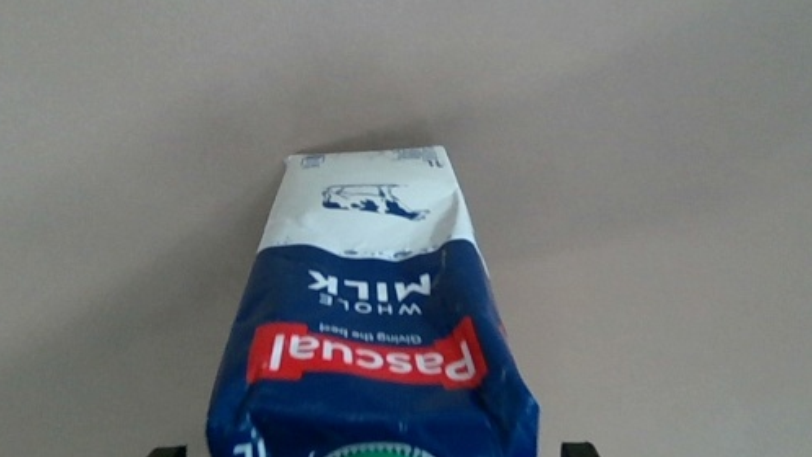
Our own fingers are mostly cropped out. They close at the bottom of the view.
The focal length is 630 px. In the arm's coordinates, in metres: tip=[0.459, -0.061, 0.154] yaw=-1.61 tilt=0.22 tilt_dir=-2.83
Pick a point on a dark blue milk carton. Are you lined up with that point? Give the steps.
Dark blue milk carton: pixel (374, 421)
Going straight down, the gripper lands at: (374, 454)
Gap right in the image: about 0.000 m
Gap up in the image: about 0.027 m
Image right, in the arm's axes = (cos(yaw), sin(yaw)) = (cos(-1.61), sin(-1.61)) = (-0.039, -0.999)
Image up, in the arm's axes = (-sin(yaw), cos(yaw)) = (0.999, -0.039)
Move = gap right * image right + gap up * image up = 0.000 * (-0.039, -0.999) + 0.027 * (0.999, -0.039) = (0.027, -0.001) m
Target = tip + move = (0.459, -0.061) + (0.027, -0.001) = (0.486, -0.062) m
Length of the move = sqrt(0.027^2 + (-0.001)^2) = 0.027 m
Lined up (within 0.02 m)? 0.027 >= 0.02, so no
